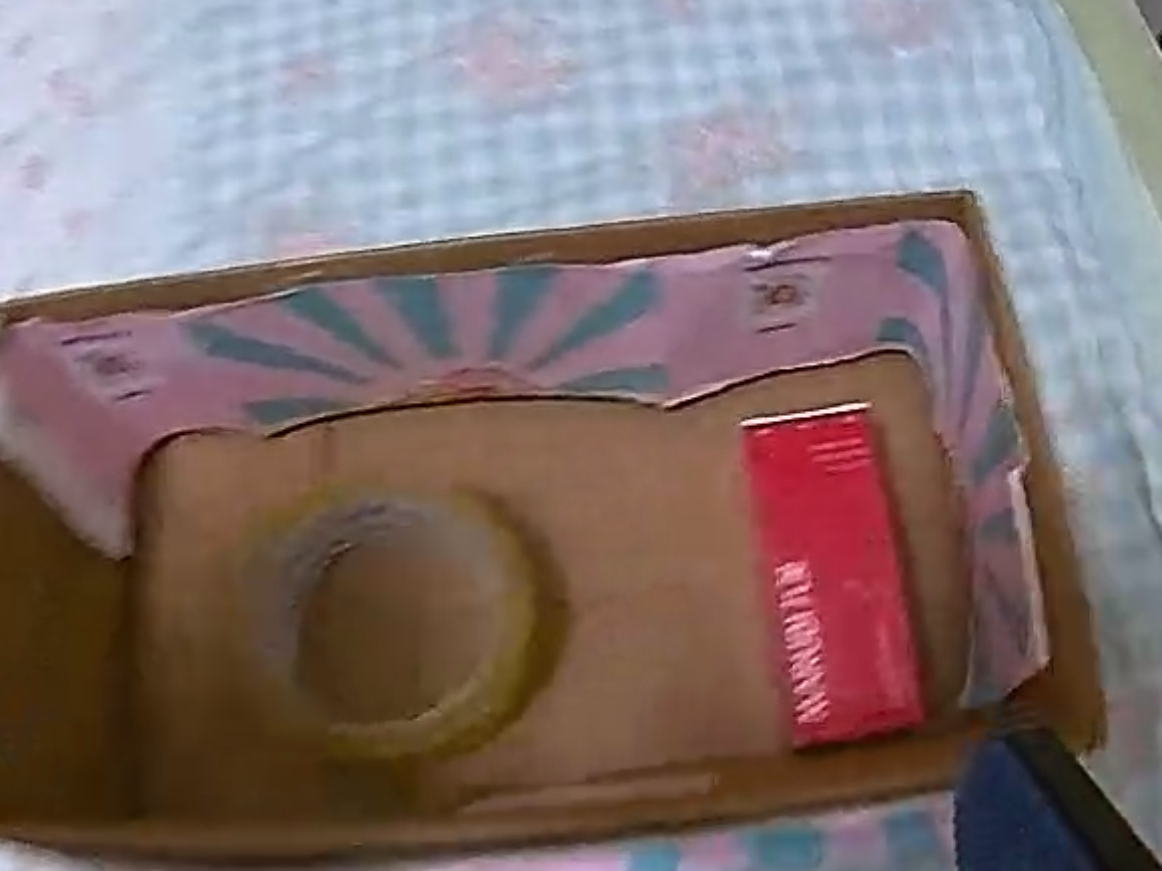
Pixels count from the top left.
Prompt: Someone directly behind the camera, looking where it looks, wants to face the tape roll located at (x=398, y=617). Should they turn left or right?
Response: left

Prompt: Which direction, right or left, would a camera pan that heads toward the cardboard box located at (x=119, y=717)?
Response: left

